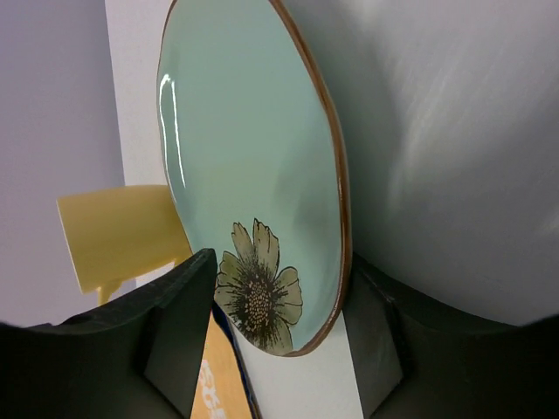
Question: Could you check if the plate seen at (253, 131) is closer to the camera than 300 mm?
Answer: yep

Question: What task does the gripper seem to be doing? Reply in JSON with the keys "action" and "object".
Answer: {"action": "grasping", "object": "plate"}

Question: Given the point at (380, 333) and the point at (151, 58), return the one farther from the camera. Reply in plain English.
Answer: Of the point at (380, 333) and the point at (151, 58), the more distant from the viewpoint is the point at (151, 58).

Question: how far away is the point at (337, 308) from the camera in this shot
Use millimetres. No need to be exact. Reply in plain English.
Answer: From where the picture was taken, the point at (337, 308) is about 142 mm away.

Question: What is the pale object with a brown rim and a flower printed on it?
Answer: It is a pale green plate.

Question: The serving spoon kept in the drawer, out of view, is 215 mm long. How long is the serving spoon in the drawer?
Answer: 215 mm

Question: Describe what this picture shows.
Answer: A pale green plate with a brown rim and a flower design is between two black gripper fingers, with a yellow object and an orange item with a dark edge off to the left on a light surface.

